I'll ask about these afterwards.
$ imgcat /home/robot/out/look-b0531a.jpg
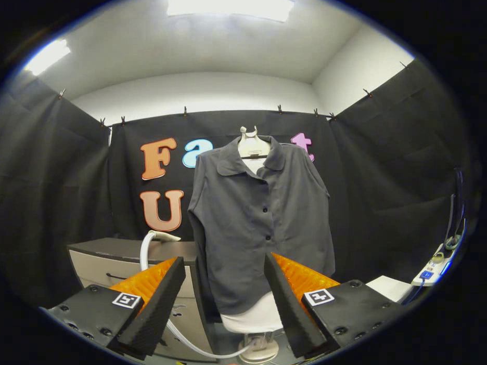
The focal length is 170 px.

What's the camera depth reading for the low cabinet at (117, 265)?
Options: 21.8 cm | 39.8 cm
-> 39.8 cm
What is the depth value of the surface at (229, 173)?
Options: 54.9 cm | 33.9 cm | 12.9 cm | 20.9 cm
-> 54.9 cm
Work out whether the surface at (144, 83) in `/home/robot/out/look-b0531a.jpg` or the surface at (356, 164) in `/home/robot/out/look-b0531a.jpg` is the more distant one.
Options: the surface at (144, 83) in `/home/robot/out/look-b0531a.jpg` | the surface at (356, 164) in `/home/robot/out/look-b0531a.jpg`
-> the surface at (144, 83) in `/home/robot/out/look-b0531a.jpg`
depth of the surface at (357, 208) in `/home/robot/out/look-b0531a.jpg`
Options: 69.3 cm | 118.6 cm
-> 118.6 cm
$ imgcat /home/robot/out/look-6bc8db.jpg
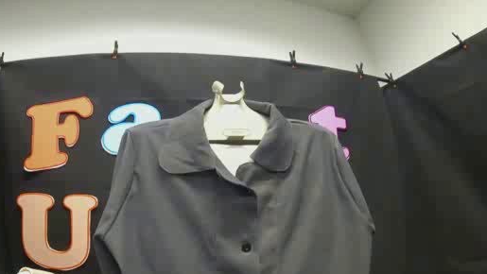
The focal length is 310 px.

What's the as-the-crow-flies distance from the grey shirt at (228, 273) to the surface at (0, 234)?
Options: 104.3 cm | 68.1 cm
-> 104.3 cm
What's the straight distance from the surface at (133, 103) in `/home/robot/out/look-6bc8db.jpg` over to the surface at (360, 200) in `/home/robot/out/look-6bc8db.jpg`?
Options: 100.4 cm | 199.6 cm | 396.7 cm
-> 100.4 cm
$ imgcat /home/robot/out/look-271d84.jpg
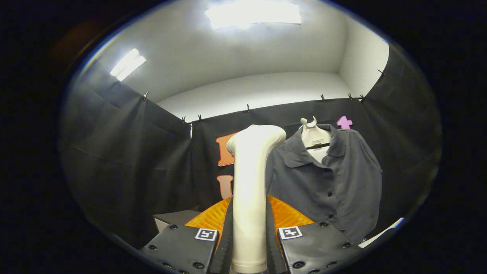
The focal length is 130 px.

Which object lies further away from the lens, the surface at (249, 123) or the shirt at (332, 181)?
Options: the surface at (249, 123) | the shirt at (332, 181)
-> the surface at (249, 123)
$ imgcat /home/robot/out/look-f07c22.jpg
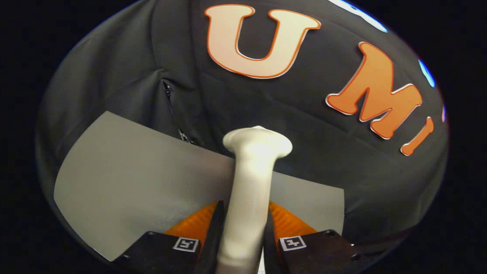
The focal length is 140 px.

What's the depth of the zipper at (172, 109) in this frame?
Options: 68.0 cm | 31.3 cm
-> 68.0 cm
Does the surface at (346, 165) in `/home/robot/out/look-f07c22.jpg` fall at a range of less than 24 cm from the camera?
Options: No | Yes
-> No
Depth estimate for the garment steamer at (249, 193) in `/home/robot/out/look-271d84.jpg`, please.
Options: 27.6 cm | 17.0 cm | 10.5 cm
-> 10.5 cm
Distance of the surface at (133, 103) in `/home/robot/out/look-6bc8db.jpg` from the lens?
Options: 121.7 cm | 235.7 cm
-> 121.7 cm
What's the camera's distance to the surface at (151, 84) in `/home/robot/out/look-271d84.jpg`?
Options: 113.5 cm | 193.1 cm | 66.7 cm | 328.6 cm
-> 193.1 cm
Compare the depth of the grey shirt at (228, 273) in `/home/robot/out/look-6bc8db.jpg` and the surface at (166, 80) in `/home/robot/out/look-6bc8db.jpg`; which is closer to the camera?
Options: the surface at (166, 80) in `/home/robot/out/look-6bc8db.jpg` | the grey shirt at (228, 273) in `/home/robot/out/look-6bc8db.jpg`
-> the grey shirt at (228, 273) in `/home/robot/out/look-6bc8db.jpg`
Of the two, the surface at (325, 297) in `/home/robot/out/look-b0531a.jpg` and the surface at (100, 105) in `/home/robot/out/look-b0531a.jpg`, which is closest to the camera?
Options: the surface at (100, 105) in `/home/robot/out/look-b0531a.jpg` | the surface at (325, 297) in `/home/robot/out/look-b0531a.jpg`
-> the surface at (325, 297) in `/home/robot/out/look-b0531a.jpg`
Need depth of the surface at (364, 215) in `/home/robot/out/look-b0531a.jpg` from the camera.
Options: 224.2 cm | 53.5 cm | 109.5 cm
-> 109.5 cm
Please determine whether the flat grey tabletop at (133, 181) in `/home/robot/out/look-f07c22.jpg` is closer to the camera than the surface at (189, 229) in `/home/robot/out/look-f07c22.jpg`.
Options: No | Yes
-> No
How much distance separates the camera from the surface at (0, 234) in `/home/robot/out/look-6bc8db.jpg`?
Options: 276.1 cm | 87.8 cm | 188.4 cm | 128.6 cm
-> 87.8 cm
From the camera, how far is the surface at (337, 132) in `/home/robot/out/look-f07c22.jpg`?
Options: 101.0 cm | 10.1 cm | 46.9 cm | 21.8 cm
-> 46.9 cm
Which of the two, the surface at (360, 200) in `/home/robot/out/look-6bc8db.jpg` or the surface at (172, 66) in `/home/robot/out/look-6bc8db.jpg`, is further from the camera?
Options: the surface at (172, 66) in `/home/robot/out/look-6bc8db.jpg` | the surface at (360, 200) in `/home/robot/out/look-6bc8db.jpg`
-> the surface at (172, 66) in `/home/robot/out/look-6bc8db.jpg`
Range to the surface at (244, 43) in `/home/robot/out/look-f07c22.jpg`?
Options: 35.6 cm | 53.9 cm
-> 35.6 cm
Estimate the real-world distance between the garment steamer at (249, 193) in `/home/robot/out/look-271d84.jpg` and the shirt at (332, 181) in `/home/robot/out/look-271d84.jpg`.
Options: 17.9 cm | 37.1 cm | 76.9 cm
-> 37.1 cm
